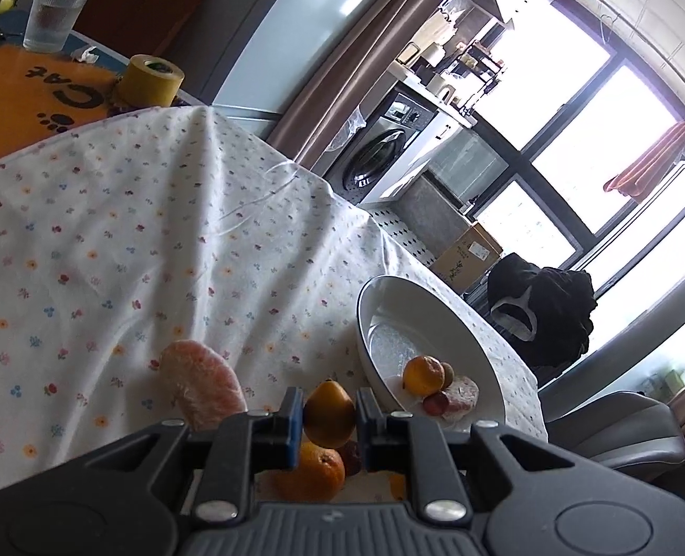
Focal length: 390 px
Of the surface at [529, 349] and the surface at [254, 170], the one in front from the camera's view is the surface at [254, 170].
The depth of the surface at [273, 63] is 0.9 m.
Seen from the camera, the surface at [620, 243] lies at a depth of 2.0 m.
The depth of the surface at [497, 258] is 2.4 m.
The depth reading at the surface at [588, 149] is 2.2 m.
